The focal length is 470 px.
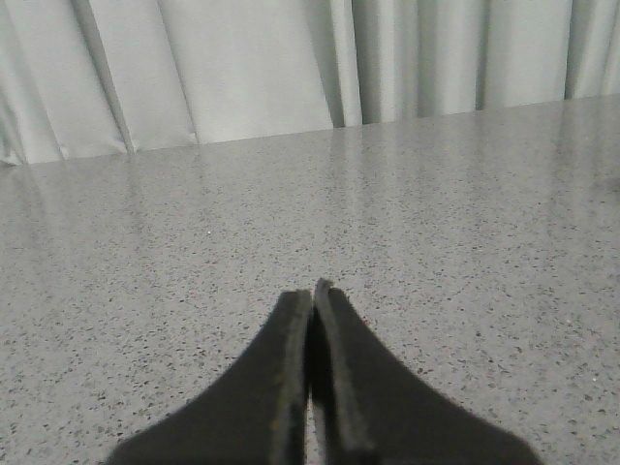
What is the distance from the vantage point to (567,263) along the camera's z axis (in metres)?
0.296

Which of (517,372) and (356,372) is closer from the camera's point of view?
(356,372)

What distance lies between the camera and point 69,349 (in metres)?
0.263

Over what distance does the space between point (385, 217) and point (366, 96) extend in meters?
0.356

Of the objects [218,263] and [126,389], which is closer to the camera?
[126,389]

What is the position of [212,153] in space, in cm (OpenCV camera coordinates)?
(-12.8, -7.5, 62.2)

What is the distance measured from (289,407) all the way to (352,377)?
12 millimetres

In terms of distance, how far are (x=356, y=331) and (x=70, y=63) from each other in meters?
0.641

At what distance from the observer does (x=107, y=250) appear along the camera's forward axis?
0.377 m

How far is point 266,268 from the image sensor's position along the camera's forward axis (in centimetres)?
32.5

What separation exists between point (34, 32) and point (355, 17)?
0.410 meters

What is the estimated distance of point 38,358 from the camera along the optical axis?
10.12 inches

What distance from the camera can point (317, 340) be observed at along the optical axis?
0.346 feet

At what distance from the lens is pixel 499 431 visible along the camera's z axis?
0.210 feet

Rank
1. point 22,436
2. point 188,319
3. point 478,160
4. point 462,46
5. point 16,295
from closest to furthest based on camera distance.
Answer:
1. point 22,436
2. point 188,319
3. point 16,295
4. point 478,160
5. point 462,46

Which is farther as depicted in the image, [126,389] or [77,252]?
[77,252]

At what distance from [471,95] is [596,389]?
0.577 metres

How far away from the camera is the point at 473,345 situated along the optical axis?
0.770 ft

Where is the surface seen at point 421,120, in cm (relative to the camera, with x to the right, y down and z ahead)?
(16.0, -13.0, 68.5)

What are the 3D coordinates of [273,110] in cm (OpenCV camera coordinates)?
(-5.3, -14.1, 67.1)

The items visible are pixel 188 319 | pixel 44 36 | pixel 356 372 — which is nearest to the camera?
pixel 356 372

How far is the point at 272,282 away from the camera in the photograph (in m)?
0.307

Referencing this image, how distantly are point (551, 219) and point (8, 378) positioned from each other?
1.180 ft
